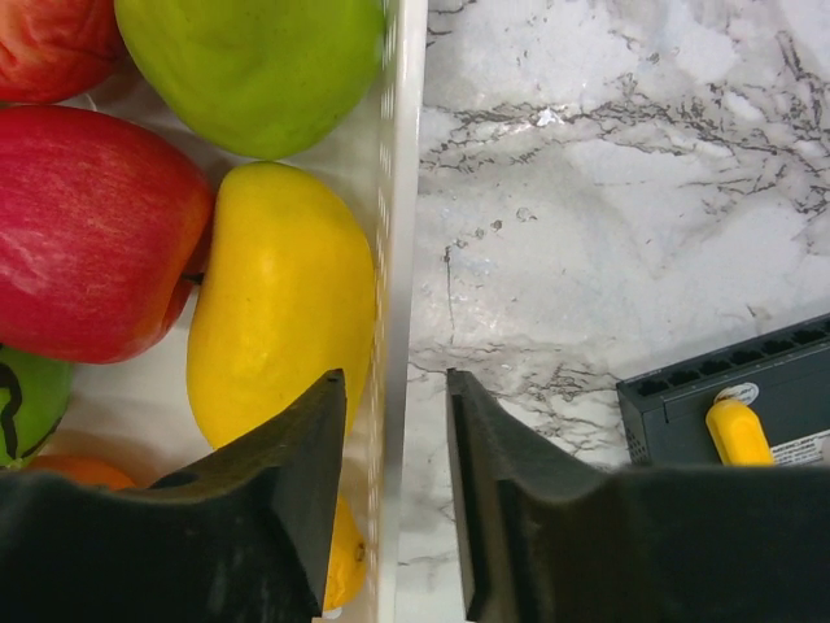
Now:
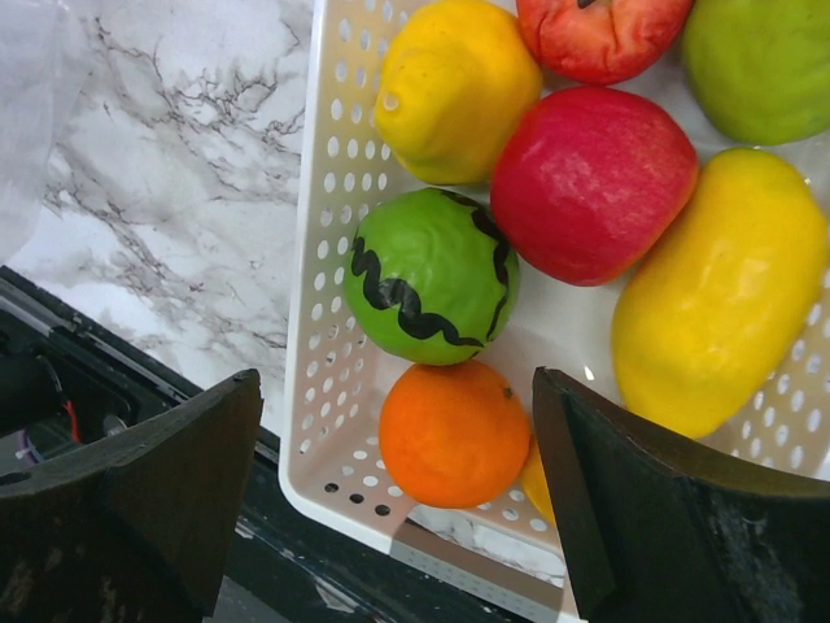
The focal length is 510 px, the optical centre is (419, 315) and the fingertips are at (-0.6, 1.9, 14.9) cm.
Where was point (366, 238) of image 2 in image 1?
out of view
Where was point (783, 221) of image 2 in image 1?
[302, 250]
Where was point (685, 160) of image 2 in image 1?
[157, 199]
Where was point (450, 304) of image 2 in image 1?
out of view
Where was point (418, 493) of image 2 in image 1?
out of view
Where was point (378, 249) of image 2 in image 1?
out of view
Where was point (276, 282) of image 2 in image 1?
out of view
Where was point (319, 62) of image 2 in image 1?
out of view
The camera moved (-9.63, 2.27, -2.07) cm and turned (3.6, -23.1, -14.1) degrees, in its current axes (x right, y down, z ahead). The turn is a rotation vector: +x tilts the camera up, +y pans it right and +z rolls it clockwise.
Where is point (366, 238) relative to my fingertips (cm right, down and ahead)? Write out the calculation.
In image 1: out of view, so can't triangulate
Estimated depth ≈ 21.8 cm
Right of the camera = (x - centre x) * depth / focal length = (366 - 419) * 21.8 / 510 = -2.3 cm
Down from the camera = (y - centre y) * depth / focal length = (238 - 315) * 21.8 / 510 = -3.3 cm
Offset = (right, down, depth) - fingertips = (-2.3, -3.3, 21.8) - (-0.6, 1.9, 14.9) = (-1.7, -5.2, 6.9) cm
Between the fingers? no
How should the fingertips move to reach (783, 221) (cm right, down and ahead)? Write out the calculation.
In image 1: (302, 250)
Lens distortion: small
Corrected for the turn = (302, 250) rotated by (-3.6, 23.1, 14.1) degrees = (524, 282)
Parallax in x = 524 - 783 = -259 px
Pixels from centre = 524 - 419 = 105 px
Depth = (focal length * move right - pixels from centre * move ahead) / parallax = (510 * (-9.63) - 105 * (-2.07)) / (-259) = (-4911.3 - (-217.35)) / (-259) = -4693.95 / (-259) = 18.1 cm
Right of the camera ≈ 13.2 cm
Down from the camera ≈ -3.4 cm
Offset = (right, down, depth) - fingertips = (13.2, -3.4, 18.1) - (-0.6, 1.9, 14.9) = (13.8, -5.3, 3.2) cm
Between the fingers? no
